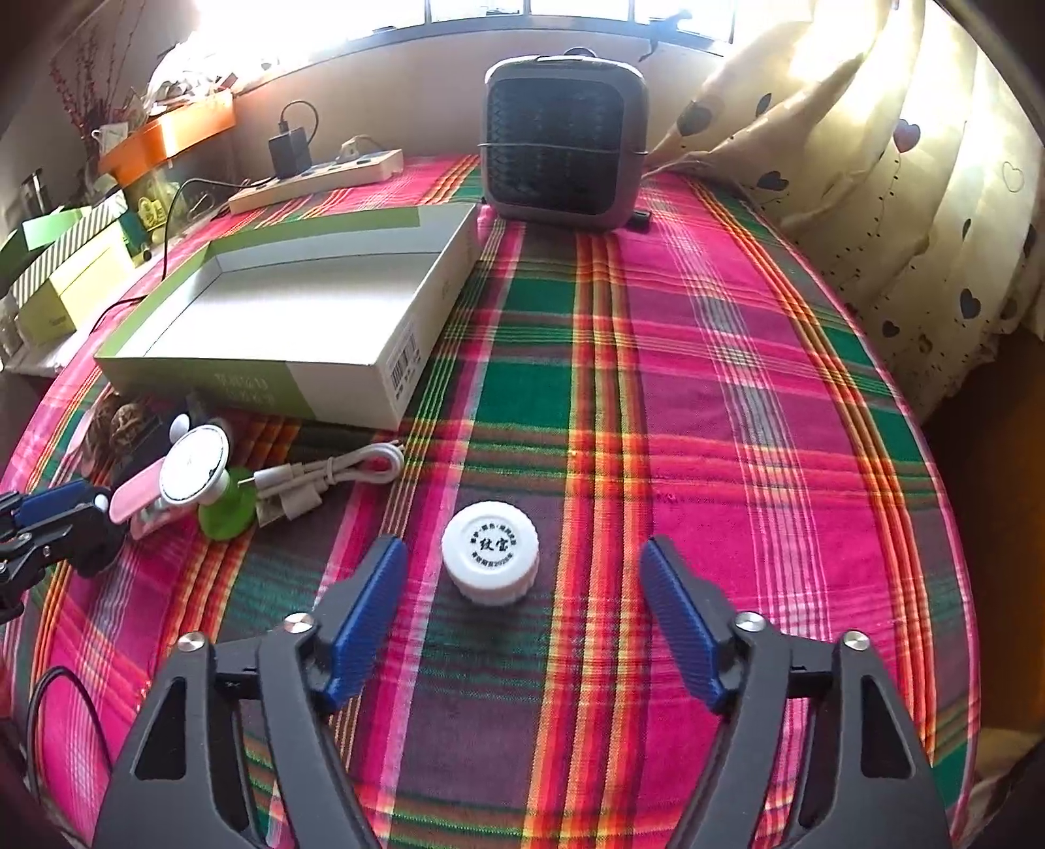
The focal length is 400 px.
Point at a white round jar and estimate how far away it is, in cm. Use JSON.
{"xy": [492, 562], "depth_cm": 10.3}
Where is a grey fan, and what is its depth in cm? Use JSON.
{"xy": [565, 141], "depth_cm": 21.0}
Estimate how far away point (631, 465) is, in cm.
14.3
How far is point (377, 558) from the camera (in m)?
0.097
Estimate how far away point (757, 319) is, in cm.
20.4
